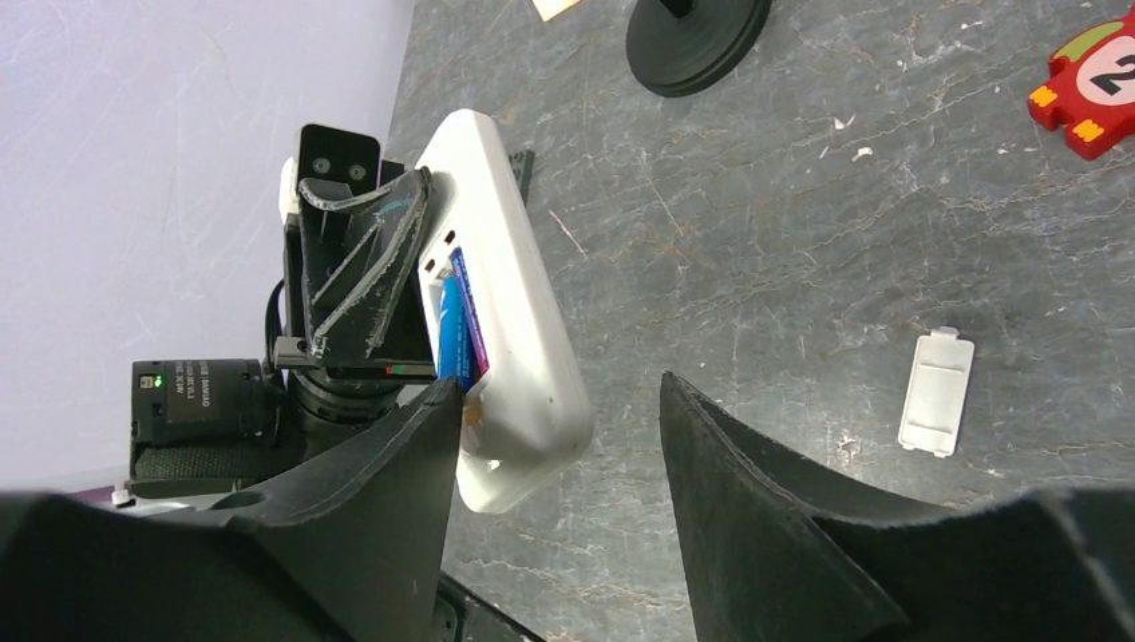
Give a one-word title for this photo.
Batteries
Tell me how far into the scene the small white battery cover seen at (934, 392) sits, measured from the camera. In m, please. Round it.
Estimated at 0.28 metres.
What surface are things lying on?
a grey, marble-look surface
What would a ruler say the small white battery cover seen at (934, 392) is, lengthwise in m? Round it.
Roughly 0.06 metres at its longest.
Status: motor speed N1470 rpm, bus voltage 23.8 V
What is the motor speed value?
N1470 rpm
How distant is the blue battery seen at (455, 328) from the small white battery cover seen at (934, 392) in m? Round it.
About 0.24 metres.
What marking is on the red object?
a black number 2
